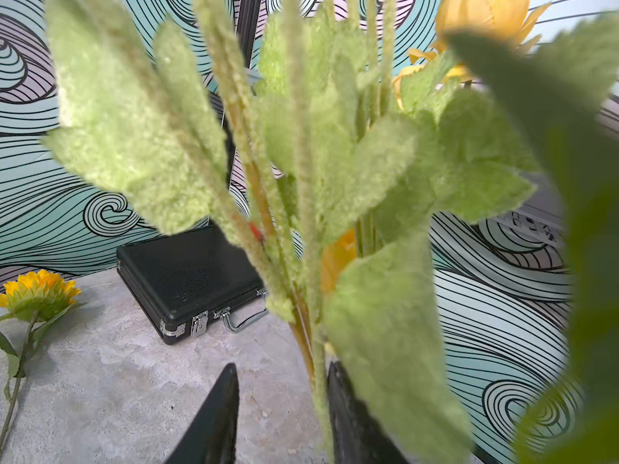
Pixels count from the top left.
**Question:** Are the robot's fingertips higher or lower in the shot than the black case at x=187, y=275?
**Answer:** lower

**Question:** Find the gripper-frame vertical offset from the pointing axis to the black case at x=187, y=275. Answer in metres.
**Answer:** 0.20 metres down

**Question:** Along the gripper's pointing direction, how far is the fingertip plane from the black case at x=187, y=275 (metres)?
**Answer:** about 0.34 metres

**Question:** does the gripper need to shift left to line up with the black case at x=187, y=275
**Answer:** yes

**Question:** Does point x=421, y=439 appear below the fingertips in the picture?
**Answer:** yes

